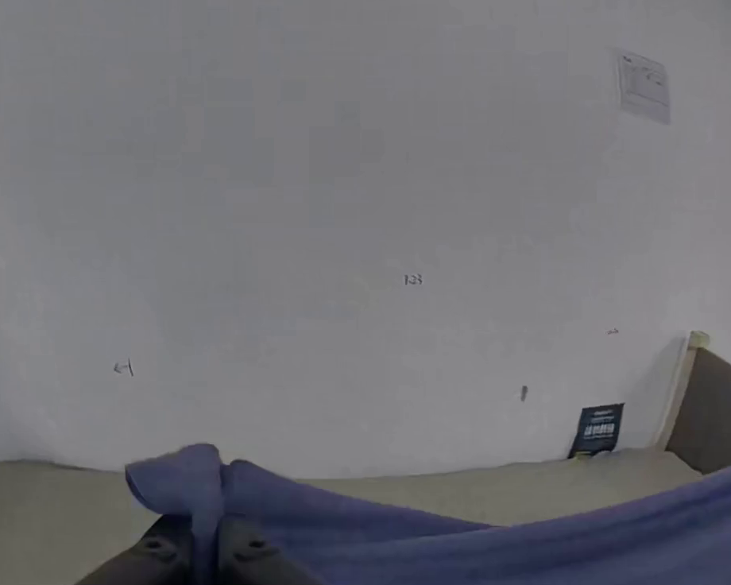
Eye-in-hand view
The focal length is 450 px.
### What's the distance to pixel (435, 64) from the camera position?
87.9 cm

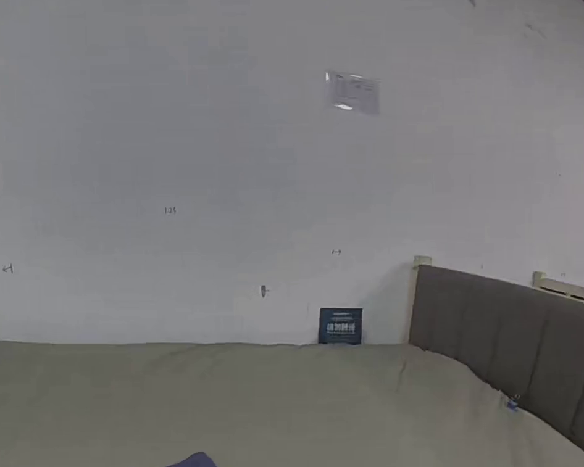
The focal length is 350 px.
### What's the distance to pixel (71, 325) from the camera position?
106.1 cm

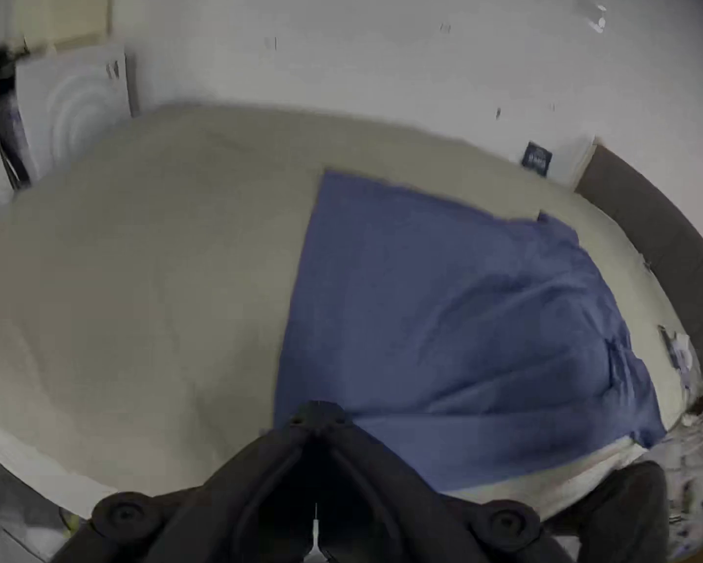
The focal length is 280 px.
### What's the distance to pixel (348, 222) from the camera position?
36.6 cm

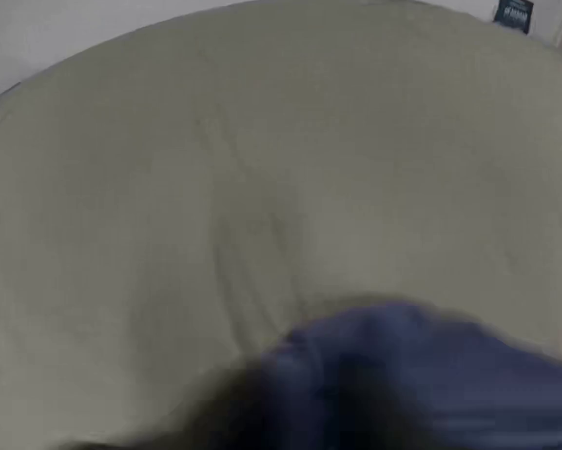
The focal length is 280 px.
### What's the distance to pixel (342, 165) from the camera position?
17.2 cm

